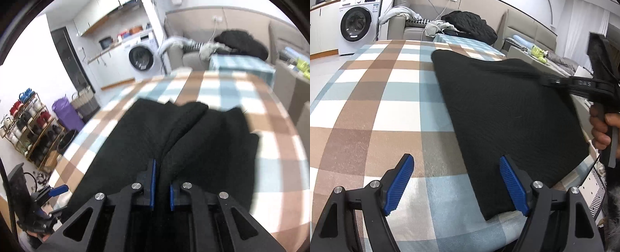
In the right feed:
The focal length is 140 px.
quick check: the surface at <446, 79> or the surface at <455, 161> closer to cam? the surface at <455, 161>
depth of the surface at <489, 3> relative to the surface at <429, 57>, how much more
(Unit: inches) 58.8 in
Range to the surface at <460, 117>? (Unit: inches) 6.9 in
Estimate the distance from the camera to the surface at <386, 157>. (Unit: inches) 4.9 in
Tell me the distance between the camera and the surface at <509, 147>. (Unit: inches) 5.8 in
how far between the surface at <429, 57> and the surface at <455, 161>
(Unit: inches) 13.3 in
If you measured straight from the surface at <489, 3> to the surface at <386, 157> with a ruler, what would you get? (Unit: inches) 117.4 in
